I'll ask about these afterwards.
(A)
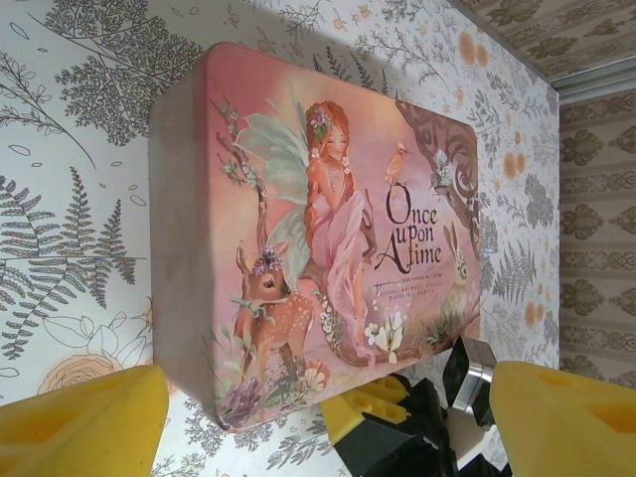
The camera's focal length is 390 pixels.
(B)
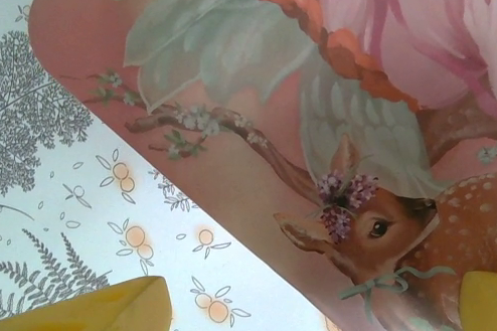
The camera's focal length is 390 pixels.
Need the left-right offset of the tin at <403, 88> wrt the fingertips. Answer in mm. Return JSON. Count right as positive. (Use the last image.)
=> {"right_mm": 21}
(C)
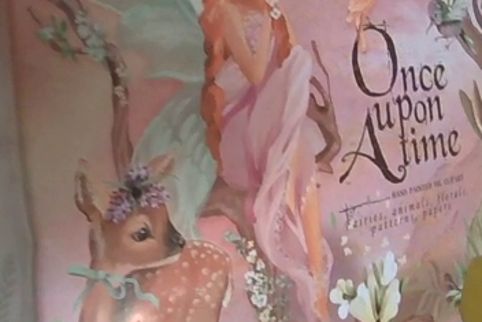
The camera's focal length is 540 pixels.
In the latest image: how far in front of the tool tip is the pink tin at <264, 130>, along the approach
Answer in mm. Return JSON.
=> {"answer_mm": 75}
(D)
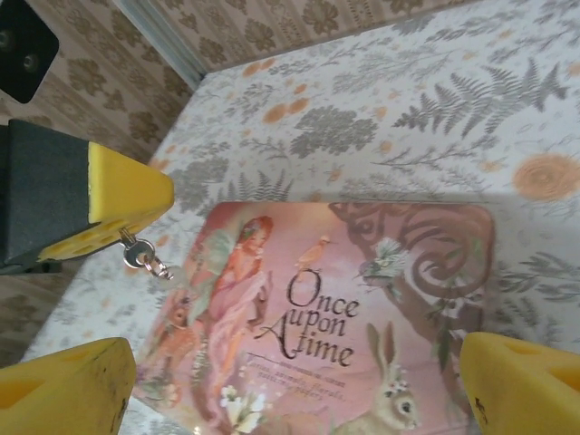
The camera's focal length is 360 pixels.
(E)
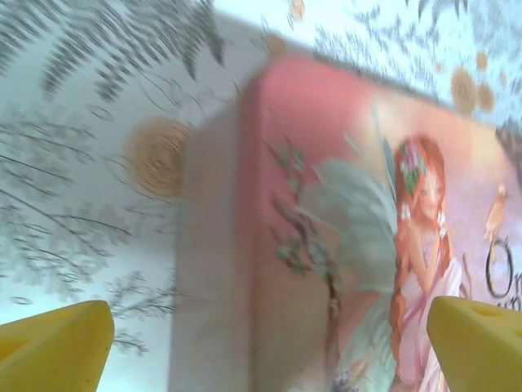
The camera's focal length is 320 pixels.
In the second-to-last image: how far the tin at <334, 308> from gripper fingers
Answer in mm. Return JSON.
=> {"answer_mm": 133}
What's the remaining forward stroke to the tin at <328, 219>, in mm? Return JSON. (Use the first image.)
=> {"answer_mm": 126}
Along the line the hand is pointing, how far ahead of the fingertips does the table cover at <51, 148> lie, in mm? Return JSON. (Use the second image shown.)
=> {"answer_mm": 127}
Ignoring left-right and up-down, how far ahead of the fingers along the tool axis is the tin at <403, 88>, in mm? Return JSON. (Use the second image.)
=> {"answer_mm": 18}
